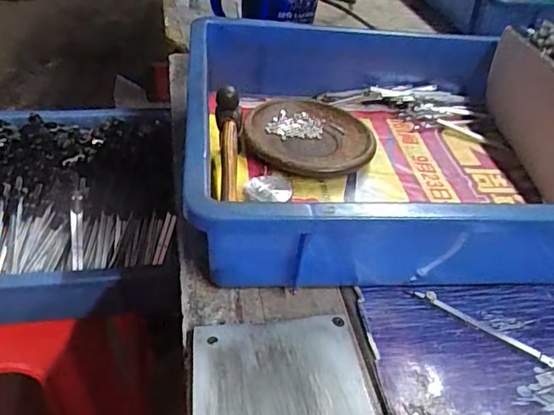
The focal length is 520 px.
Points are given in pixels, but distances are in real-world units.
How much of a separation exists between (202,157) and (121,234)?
23.7cm

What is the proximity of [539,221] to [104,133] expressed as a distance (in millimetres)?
436

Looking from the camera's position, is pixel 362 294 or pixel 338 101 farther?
pixel 338 101

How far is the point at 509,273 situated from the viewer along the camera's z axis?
13.88 inches

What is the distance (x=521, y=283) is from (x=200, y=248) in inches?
8.78

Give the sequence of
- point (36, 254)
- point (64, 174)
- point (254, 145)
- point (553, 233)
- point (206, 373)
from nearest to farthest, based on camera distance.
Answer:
point (206, 373) < point (553, 233) < point (254, 145) < point (36, 254) < point (64, 174)

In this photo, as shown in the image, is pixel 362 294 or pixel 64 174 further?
pixel 64 174

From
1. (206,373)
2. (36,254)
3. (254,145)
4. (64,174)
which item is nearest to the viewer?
(206,373)

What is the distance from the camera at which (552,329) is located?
33.8 cm

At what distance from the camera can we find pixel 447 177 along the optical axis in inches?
17.77

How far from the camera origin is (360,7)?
2.503 feet

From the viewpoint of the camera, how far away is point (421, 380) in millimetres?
296

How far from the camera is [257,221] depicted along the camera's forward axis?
27.7 centimetres

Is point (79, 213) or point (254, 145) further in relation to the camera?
point (79, 213)

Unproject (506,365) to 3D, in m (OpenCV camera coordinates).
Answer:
(0.138, 0.095, 0.312)

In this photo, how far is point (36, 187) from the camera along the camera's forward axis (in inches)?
21.01

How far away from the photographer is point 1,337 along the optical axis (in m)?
0.504

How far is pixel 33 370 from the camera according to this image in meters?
0.533

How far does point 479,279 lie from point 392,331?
7.5 cm

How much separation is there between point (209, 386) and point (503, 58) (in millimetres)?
438

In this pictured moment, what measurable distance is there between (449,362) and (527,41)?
1.151ft

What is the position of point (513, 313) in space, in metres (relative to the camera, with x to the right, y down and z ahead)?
(0.157, 0.071, 0.345)

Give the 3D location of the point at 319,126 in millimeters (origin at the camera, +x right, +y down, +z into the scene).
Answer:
(39, -75, 477)
